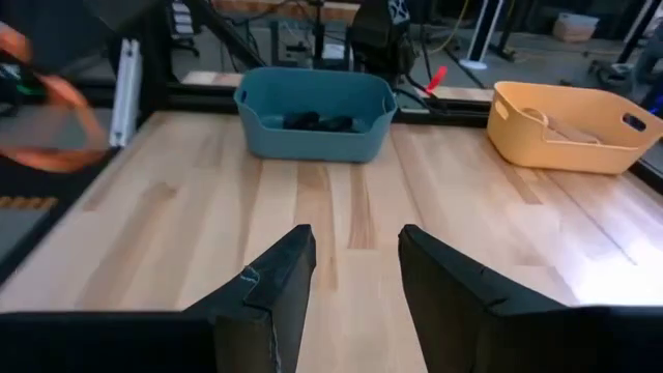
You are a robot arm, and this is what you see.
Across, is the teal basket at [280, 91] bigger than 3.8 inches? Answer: Yes.
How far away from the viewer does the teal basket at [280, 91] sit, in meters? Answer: It's about 0.516 meters away.
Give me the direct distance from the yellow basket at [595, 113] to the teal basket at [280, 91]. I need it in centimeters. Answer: About 50.4 centimeters.
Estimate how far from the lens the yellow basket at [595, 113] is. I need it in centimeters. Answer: Maybe 53.6 centimeters.
